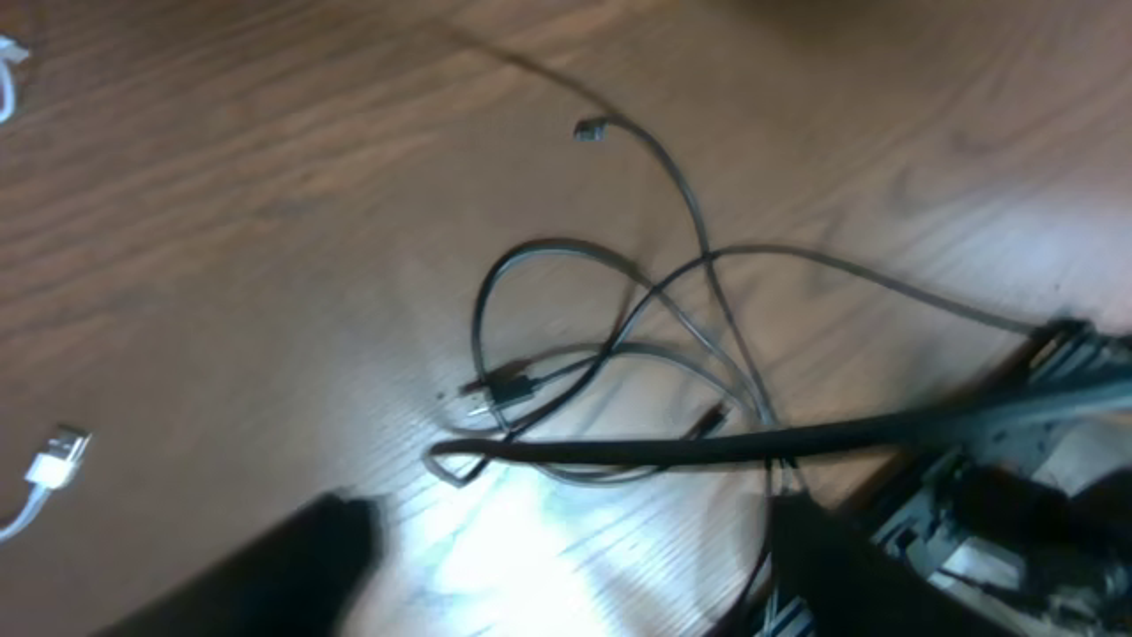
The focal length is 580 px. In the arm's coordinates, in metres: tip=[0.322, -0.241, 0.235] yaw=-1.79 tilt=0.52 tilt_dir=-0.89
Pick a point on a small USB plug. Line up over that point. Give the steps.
Small USB plug: pixel (53, 469)
Spot straight below the gripper: (423, 354)
Error right in the picture ~ -0.172 m
Error up in the picture ~ -0.050 m
Picture right, in the arm's axes = (cos(yaw), sin(yaw)) = (cos(-1.79), sin(-1.79)) = (-0.217, -0.976)
Picture up, in the arm's axes = (-sin(yaw), cos(yaw)) = (0.976, -0.217)
Move = error right * picture right + error up * picture up = -0.172 * (-0.217, -0.976) + (-0.050) * (0.976, -0.217) = (-0.011, 0.179) m
Target = tip + move = (0.322, -0.241) + (-0.011, 0.179) = (0.311, -0.062) m
Length of the move = sqrt((-0.011)**2 + 0.179**2) = 0.179 m
Lined up to begin with (within 0.02 m)? 0.179 >= 0.02, so no
